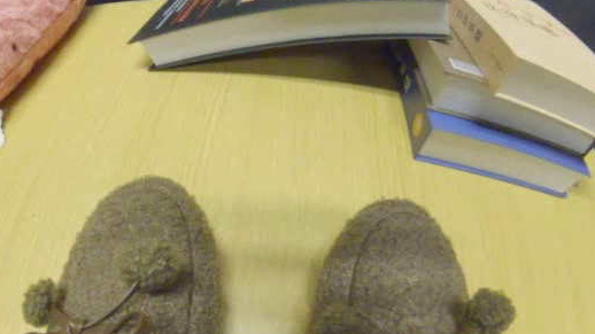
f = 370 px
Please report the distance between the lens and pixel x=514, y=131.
About 26.5 cm
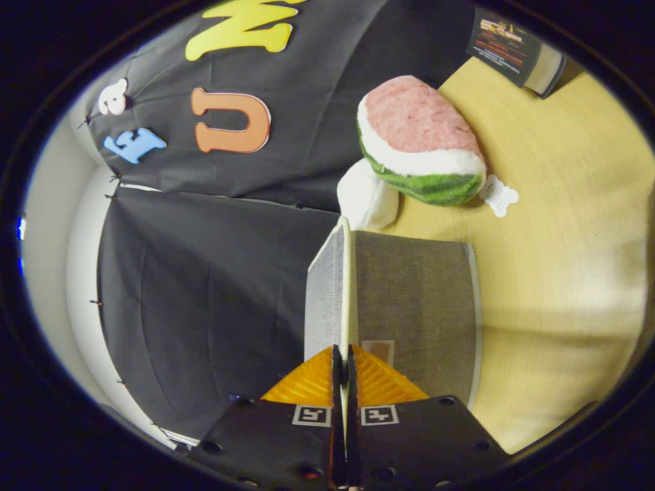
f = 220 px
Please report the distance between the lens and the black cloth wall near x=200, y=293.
About 92.0 cm
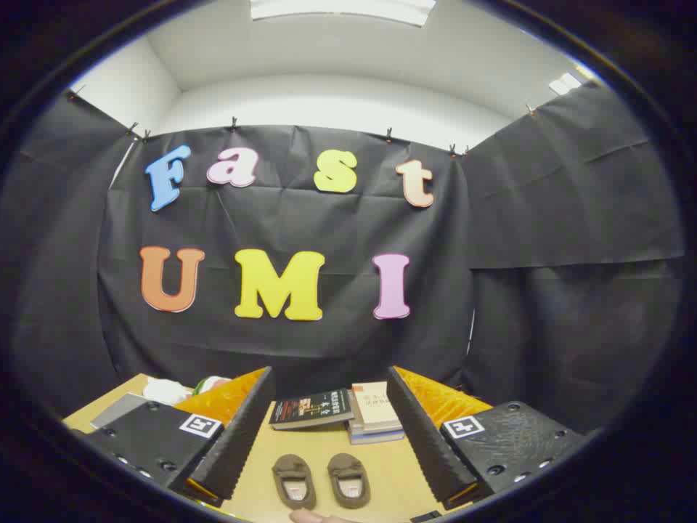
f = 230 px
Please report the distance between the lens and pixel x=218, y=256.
About 84.9 cm
